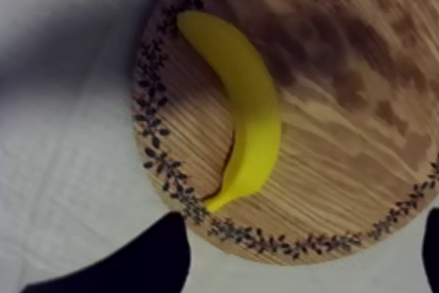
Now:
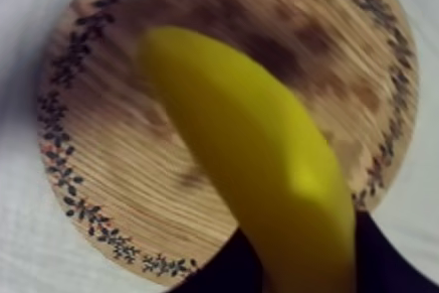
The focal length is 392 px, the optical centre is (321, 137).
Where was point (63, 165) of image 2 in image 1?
[152, 115]
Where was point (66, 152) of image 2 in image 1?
[159, 102]
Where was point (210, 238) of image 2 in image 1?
[281, 210]
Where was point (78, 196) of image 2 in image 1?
[161, 149]
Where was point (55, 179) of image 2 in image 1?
[141, 128]
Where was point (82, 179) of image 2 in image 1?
[169, 132]
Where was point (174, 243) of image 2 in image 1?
[245, 209]
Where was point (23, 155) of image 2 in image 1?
[108, 101]
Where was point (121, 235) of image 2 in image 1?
[195, 194]
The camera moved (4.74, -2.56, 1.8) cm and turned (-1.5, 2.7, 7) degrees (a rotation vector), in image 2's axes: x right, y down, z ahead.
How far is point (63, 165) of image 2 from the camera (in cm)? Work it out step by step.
Same point in image 1: (152, 115)
Lens distortion: too large to triangulate
Depth: about 22.3 cm
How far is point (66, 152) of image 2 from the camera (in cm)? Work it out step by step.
Same point in image 1: (159, 102)
Lens distortion: too large to triangulate
Depth: about 22.2 cm
